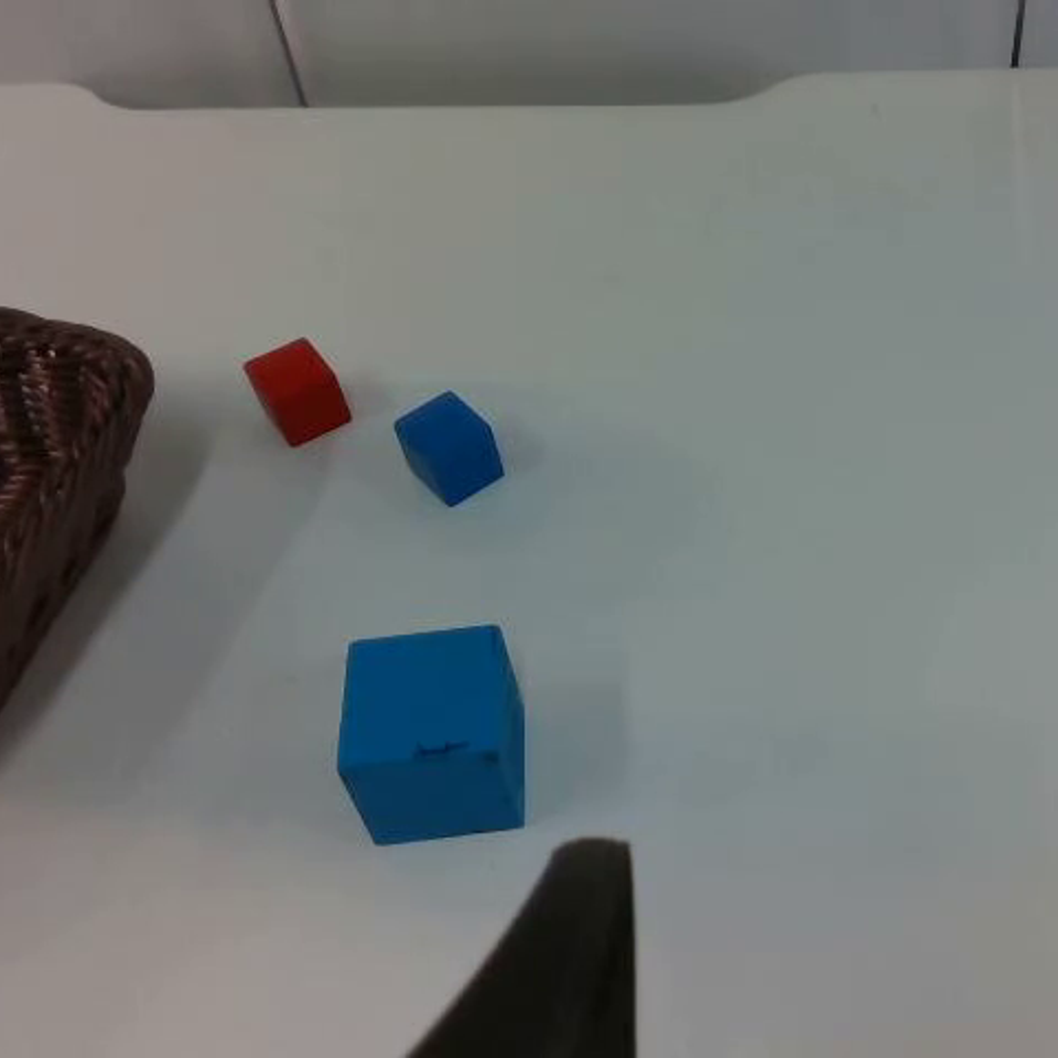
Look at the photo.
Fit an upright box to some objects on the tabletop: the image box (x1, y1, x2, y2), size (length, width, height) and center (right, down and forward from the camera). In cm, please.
- blue cube: [337, 626, 525, 844], [5.2, 4.9, 4.8], [-2.7, 6.9, 44.3] cm
- blue cube: [395, 392, 505, 507], [3.1, 3.0, 2.9], [-3.1, -3.0, 54.8] cm

